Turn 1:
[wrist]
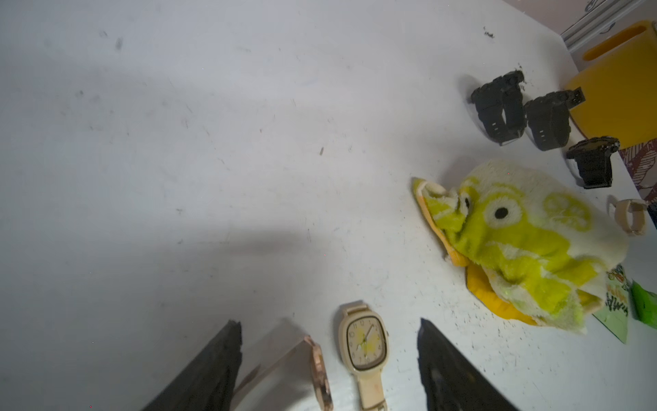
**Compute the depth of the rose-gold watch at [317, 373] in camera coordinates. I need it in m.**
0.120m.

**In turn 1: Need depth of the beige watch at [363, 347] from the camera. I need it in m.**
0.151m.

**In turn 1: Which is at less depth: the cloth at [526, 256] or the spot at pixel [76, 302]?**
The spot at pixel [76, 302].

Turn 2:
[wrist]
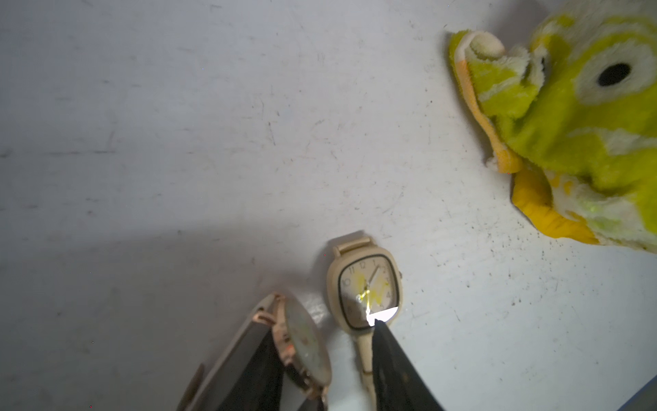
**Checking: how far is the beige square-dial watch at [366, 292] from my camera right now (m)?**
0.101m.

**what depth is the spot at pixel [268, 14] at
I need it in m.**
0.098m.

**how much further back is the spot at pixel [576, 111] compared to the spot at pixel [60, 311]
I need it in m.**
0.034m.

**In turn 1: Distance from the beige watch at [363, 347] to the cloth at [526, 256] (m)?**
0.128m.

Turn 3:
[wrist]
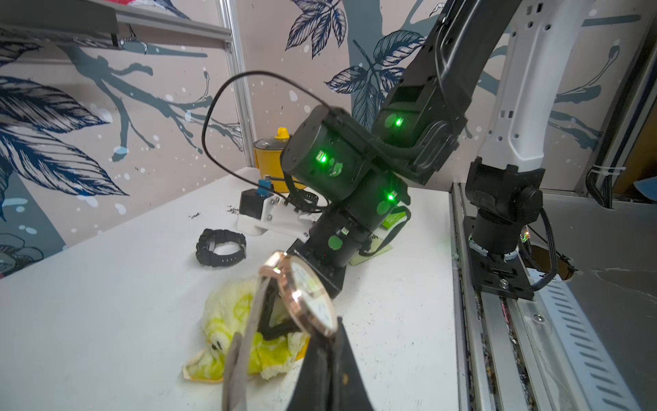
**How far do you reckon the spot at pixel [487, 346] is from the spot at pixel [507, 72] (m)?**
0.306m.

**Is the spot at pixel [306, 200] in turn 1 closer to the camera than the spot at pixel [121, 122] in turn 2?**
No.

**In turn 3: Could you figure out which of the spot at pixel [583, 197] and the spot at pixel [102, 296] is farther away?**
The spot at pixel [583, 197].

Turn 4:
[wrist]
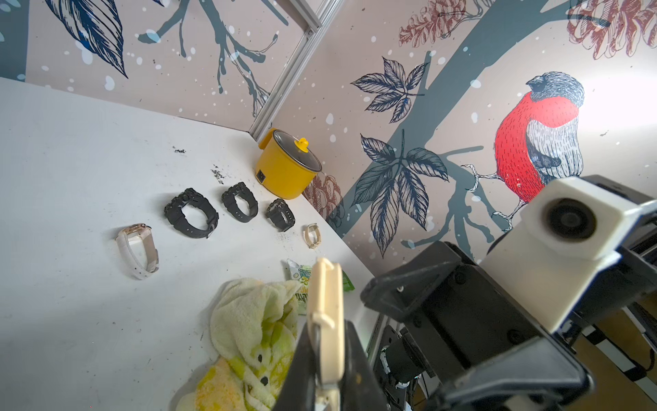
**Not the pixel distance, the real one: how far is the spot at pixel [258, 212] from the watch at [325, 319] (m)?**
0.477m.

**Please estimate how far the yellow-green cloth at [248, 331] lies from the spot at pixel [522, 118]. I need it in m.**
0.722m.

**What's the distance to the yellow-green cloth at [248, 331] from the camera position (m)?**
0.288m.

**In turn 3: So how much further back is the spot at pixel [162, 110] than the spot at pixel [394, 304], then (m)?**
0.321m.

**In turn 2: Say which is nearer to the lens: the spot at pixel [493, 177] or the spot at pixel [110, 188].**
The spot at pixel [110, 188].

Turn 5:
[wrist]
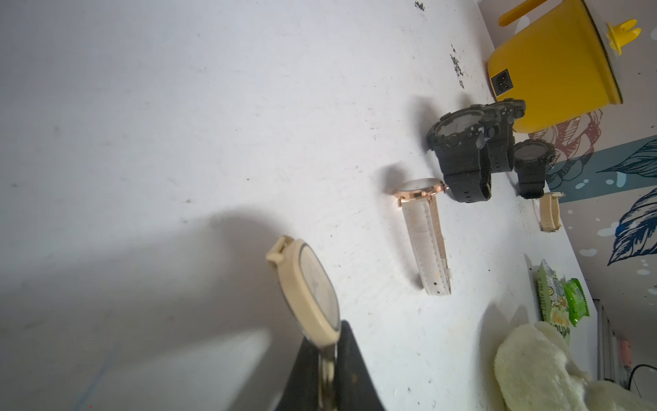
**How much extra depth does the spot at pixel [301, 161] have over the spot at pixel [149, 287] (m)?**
0.045m.

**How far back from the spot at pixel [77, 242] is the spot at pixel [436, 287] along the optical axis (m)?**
0.074m.

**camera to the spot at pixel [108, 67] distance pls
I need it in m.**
0.080m.

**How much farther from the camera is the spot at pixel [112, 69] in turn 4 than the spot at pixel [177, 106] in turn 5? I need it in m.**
0.393m.

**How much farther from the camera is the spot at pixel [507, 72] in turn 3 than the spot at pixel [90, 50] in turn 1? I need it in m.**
0.130m.

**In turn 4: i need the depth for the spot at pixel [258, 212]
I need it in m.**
0.515m.

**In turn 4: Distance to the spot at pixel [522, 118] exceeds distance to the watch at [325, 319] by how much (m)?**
0.499m.

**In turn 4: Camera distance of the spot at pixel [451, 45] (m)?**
0.601m.

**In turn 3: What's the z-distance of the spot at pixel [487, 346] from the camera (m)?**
0.264m.

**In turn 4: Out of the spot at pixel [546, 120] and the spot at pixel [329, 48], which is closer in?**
The spot at pixel [546, 120].

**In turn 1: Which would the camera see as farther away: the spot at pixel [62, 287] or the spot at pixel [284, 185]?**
The spot at pixel [284, 185].

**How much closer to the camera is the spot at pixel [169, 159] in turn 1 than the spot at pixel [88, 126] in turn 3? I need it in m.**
0.354m.

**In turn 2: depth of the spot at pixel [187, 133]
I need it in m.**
0.086m.

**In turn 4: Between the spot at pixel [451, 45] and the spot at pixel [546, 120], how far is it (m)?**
0.286m.

